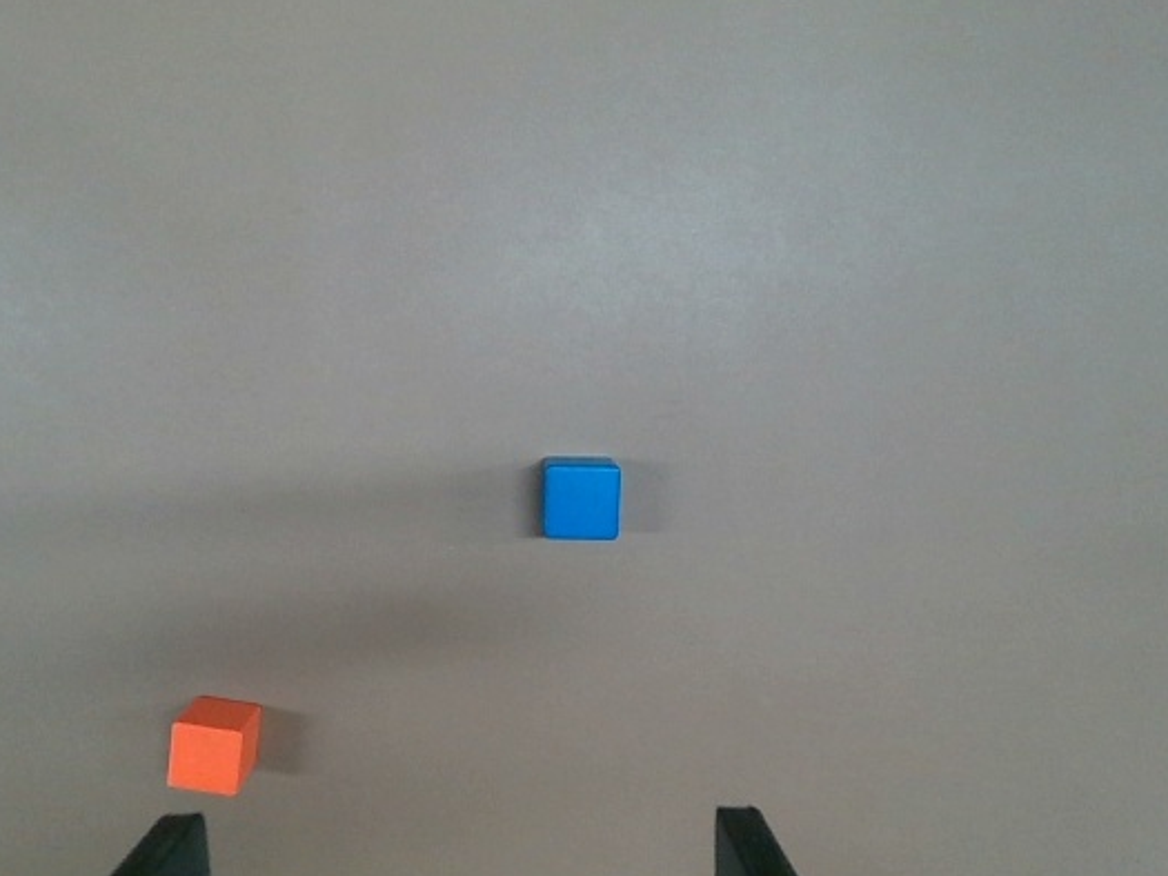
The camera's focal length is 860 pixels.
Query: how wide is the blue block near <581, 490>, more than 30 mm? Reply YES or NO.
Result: YES
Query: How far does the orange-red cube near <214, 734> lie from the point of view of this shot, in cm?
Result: 60 cm
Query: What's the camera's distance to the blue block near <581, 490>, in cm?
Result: 57 cm
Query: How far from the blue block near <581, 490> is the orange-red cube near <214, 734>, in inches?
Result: 12 in
